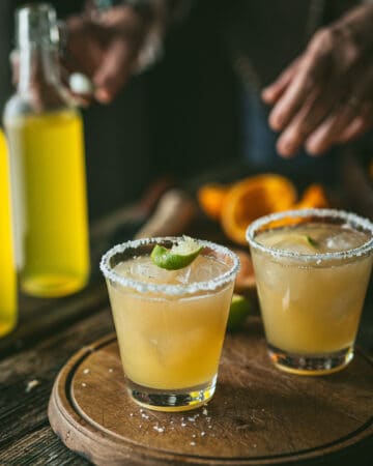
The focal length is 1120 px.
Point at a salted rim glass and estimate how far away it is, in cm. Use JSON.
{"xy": [164, 288], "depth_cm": 66.6}
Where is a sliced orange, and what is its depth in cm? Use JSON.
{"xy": [254, 202], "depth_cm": 99.8}
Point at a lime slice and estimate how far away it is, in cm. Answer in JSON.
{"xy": [176, 254], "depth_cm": 68.6}
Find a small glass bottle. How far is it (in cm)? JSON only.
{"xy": [46, 165], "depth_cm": 90.9}
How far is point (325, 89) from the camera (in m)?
0.863
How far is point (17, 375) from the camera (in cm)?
76.9
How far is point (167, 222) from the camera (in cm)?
97.6
